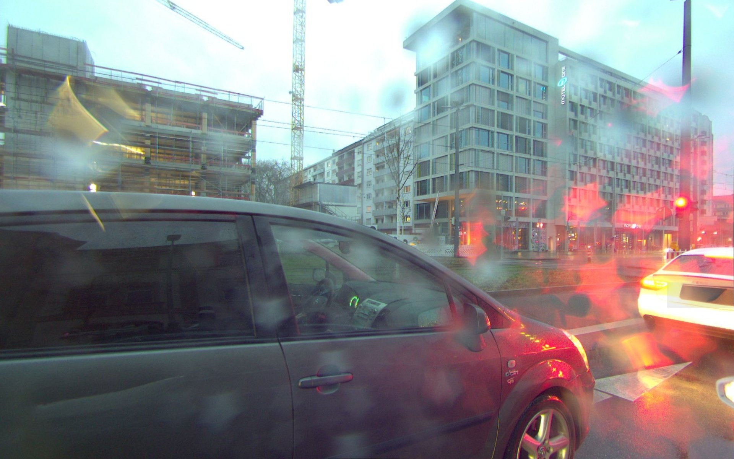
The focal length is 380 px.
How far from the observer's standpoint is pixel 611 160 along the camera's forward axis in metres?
70.3

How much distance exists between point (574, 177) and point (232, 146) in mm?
55046

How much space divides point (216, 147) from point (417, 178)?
117 feet

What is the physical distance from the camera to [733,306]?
15.8 feet

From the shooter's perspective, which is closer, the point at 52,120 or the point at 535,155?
the point at 52,120

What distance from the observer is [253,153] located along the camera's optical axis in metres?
44.3

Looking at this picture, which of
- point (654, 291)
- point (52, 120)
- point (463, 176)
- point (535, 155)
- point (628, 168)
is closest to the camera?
point (654, 291)

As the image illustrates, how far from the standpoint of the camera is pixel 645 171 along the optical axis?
252 feet

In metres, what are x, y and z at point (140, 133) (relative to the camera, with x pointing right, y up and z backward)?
(-24.66, 10.20, -40.47)

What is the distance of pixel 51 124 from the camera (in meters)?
35.2

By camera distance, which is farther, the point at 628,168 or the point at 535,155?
the point at 628,168

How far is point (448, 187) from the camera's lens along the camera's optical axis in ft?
195

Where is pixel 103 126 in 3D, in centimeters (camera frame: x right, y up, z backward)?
(-2514, 962, -3558)

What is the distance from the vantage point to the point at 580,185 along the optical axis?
65.2 meters

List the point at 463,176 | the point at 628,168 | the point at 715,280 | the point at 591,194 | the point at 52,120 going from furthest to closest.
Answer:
1. the point at 628,168
2. the point at 591,194
3. the point at 463,176
4. the point at 52,120
5. the point at 715,280

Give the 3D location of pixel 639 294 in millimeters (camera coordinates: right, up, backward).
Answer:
(4083, -902, -5692)

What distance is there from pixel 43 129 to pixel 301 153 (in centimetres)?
3711

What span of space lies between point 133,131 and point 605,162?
74.4 m

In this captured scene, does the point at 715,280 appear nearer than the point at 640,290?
Yes

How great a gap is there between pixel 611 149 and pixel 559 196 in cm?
1718

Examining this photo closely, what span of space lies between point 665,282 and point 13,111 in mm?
47474

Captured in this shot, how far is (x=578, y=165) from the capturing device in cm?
6495

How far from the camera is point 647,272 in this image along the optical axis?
224 inches
